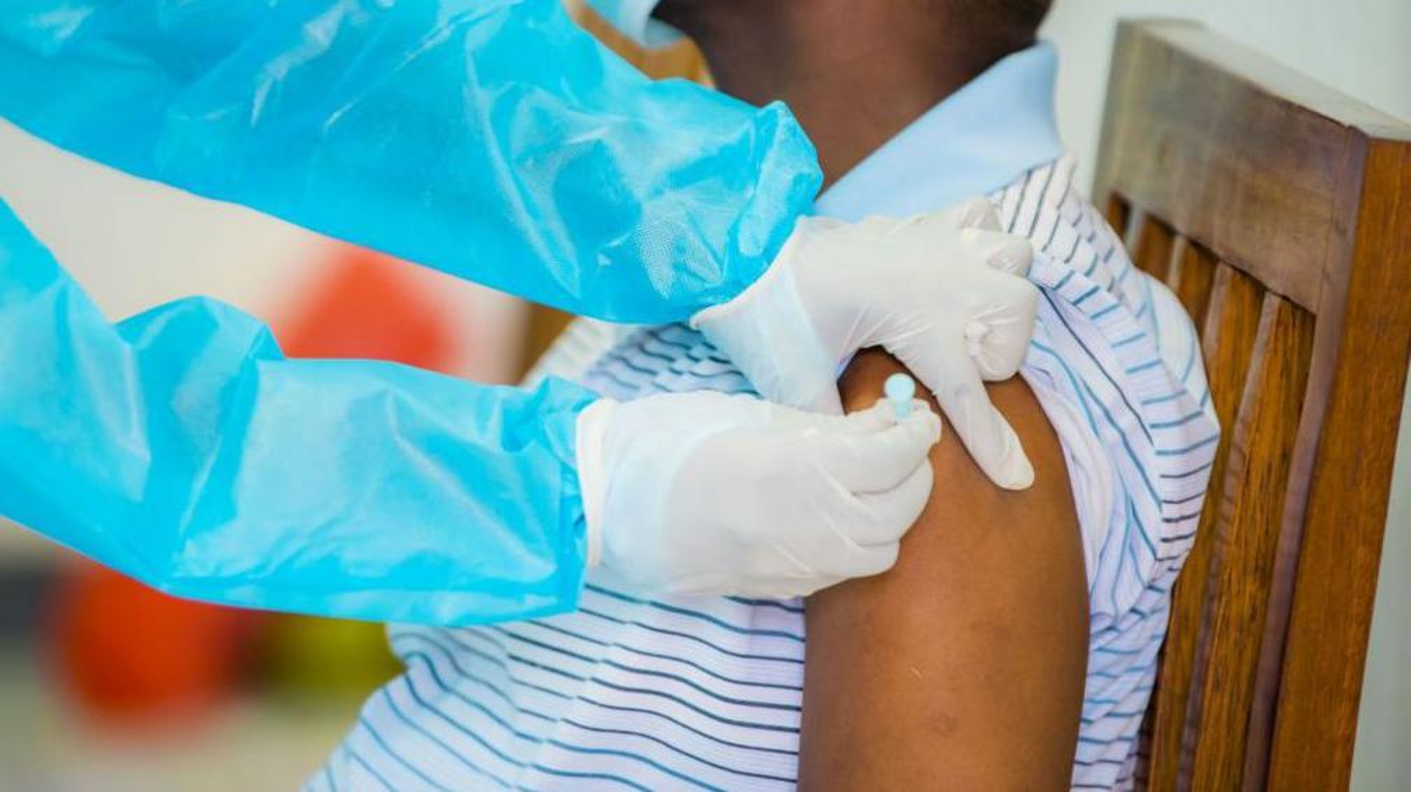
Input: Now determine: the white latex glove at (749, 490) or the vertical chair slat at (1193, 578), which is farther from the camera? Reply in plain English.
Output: The vertical chair slat is deeper.
